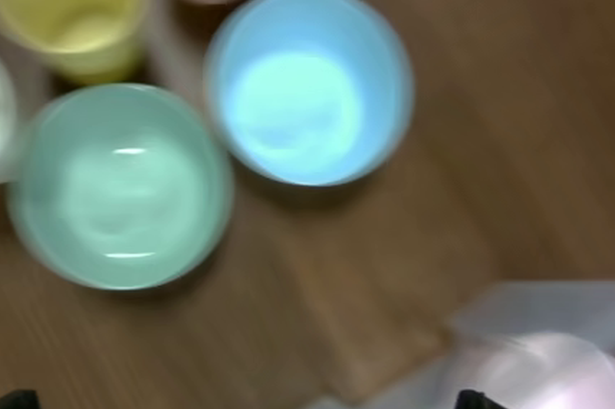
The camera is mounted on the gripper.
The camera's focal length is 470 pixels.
From where this photo was taken, how far away is the blue bowl at (311, 81)? (in cm) Return JSON. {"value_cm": 32.8}
Would you mind estimating how wide the pale green bowl at (122, 188) is? (in cm) Return JSON. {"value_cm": 13.1}
depth from camera for the pale green bowl at (122, 188)
(in cm) Return JSON. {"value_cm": 31.5}
What distance separates the yellow cup from the camera? (in cm) Return JSON. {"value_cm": 31.1}
What's the 3D distance the blue bowl at (311, 81) to the yellow cup at (78, 25)? (in cm) Return JSON. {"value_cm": 16.2}
